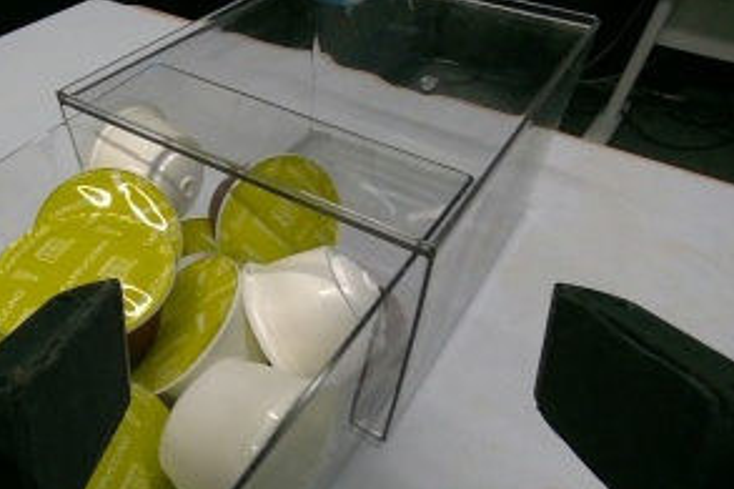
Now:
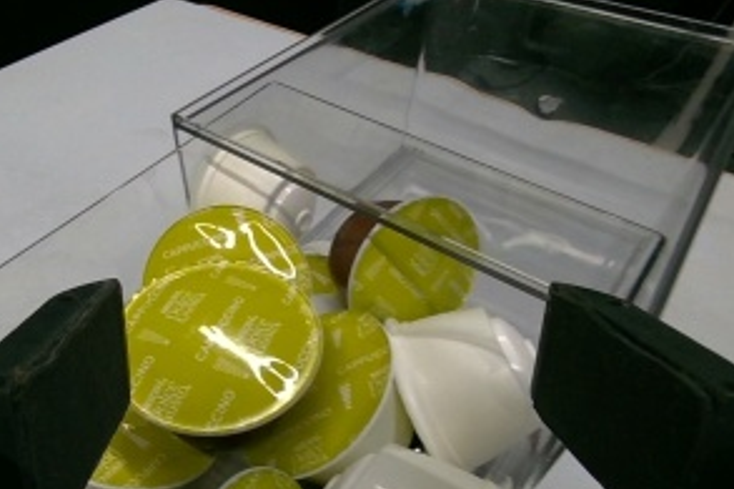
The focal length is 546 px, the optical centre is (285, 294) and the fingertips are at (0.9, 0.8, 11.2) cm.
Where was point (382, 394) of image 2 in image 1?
[226, 317]
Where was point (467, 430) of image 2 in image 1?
[305, 345]
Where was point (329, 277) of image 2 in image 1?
[208, 234]
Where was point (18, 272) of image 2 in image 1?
out of view
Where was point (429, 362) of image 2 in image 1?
[275, 291]
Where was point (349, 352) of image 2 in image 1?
[208, 288]
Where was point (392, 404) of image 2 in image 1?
[242, 328]
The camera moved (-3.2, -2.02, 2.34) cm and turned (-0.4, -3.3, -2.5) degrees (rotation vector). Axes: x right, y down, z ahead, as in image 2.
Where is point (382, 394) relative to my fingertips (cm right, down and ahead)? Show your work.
Same point in image 1: (226, 317)
Lens distortion: small
Without the rotation = (226, 317) rotated by (0.4, 3.3, 2.5) degrees = (257, 311)
Disparity in x = 257 − 382 = -125 px
Pixels from centre = 257 − 285 = -28 px
Depth = (focal length × move right − pixels from centre × move ahead) / disparity = (546 × (-3.2) − (-28) × 2.34) / (-125) = (-1747.2 − (-65.52)) / (-125) = -1681.68 / (-125) = 13.5 cm
Right of the camera = (x − centre x) × depth / focal length = (382 − 285) × 13.5 / 546 = 2.4 cm
Down from the camera = (y − centre y) × depth / focal length = (394 − 294) × 13.5 / 546 = 2.5 cm
Offset = (right, down, depth) − fingertips = (2.4, 2.5, 13.5) − (0.9, 0.8, 11.2) = (1.5, 1.7, 2.3) cm
Between the fingers? no
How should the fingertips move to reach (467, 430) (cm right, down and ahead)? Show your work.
Same point in image 1: (305, 345)
Lens distortion: small
Without the rotation = (305, 345) rotated by (0.4, 3.3, 2.5) degrees = (334, 343)
Disparity in x = 334 − 467 = -133 px
Pixels from centre = 334 − 285 = 49 px
Depth = (focal length × move right − pixels from centre × move ahead) / disparity = (546 × (-3.2) − 49 × 2.34) / (-133) = (-1747.2 − 114.66) / (-133) = -1861.86 / (-133) = 14.0 cm
Right of the camera = (x − centre x) × depth / focal length = (467 − 285) × 14.0 / 546 = 4.7 cm
Down from the camera = (y − centre y) × depth / focal length = (430 − 294) × 14.0 / 546 = 3.5 cm
Offset = (right, down, depth) − fingertips = (4.7, 3.5, 14.0) − (0.9, 0.8, 11.2) = (3.8, 2.7, 2.8) cm
Between the fingers? no
